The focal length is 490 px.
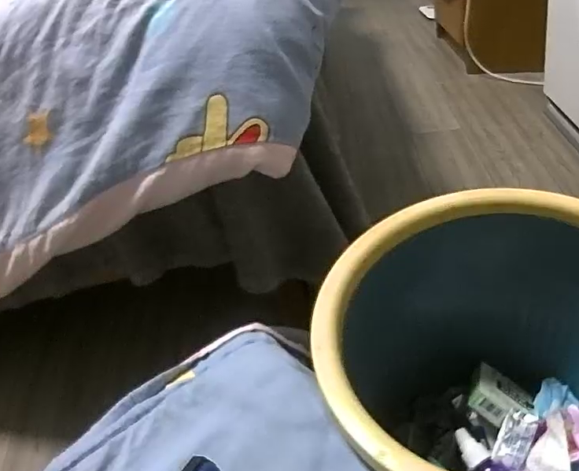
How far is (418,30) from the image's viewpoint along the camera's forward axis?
177.1cm

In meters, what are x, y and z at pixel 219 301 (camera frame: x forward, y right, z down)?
(0.730, -0.108, 0.096)

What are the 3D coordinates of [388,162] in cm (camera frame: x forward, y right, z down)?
(95.7, 19.3, -14.9)

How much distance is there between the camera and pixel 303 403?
276 mm

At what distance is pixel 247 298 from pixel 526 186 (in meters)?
0.530

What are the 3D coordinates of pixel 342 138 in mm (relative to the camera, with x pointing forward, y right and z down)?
(1082, 112, -220)

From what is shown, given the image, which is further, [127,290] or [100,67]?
[127,290]

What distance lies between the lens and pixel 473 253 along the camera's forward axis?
369mm

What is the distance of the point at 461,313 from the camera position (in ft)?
1.301

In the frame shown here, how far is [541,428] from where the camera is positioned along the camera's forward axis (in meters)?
0.345

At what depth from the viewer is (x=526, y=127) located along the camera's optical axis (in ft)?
3.233

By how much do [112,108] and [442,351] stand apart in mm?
363

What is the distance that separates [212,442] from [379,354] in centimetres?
14.3

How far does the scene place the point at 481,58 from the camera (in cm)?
125.5

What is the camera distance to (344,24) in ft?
6.636

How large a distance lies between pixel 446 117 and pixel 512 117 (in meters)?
0.156

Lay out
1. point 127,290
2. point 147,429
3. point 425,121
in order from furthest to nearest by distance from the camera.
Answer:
point 425,121
point 127,290
point 147,429

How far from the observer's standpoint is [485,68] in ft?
4.172

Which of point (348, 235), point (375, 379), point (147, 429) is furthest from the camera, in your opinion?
point (348, 235)

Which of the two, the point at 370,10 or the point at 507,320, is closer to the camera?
the point at 507,320

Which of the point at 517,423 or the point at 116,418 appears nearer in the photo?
the point at 116,418

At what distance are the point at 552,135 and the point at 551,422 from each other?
80.8cm

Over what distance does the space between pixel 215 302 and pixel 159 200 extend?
0.378 metres
